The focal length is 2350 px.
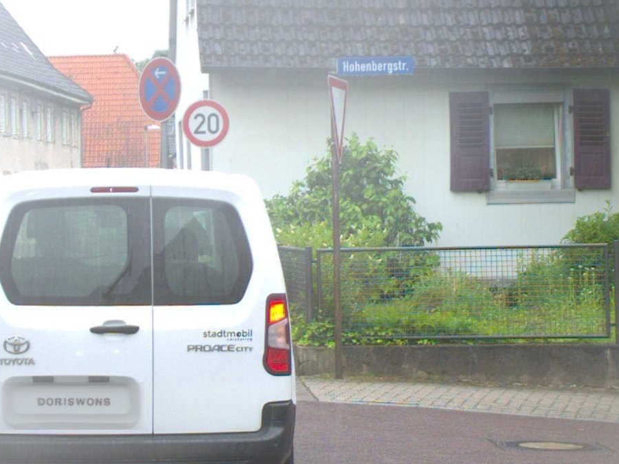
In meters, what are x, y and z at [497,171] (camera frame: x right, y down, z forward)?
(2.38, -0.76, 29.93)

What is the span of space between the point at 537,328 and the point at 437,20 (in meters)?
7.09

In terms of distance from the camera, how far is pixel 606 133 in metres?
30.1

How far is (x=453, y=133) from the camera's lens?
29943 mm

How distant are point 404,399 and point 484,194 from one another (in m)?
11.4

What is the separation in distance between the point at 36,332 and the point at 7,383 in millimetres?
290

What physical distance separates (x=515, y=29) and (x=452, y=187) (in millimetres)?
2184

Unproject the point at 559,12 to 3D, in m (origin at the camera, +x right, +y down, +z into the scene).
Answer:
(3.22, -2.81, 30.52)

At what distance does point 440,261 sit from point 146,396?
671 inches

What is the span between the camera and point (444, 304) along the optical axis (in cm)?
2421

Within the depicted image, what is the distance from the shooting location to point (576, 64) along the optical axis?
29.7 m

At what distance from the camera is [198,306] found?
11641mm

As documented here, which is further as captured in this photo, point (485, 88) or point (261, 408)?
point (485, 88)

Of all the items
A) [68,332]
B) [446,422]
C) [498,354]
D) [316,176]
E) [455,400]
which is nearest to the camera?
[68,332]

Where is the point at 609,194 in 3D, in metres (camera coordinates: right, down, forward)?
(3.80, -0.47, 30.10)

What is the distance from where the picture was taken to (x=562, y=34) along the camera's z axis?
30132 mm

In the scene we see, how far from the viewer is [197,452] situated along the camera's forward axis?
37.8ft

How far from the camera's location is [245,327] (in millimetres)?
11661

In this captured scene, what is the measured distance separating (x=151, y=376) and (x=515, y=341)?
29.5 feet

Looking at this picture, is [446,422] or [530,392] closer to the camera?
[446,422]

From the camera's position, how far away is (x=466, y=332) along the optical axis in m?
20.4

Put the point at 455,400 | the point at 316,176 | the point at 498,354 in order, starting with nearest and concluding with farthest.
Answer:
the point at 455,400 < the point at 498,354 < the point at 316,176
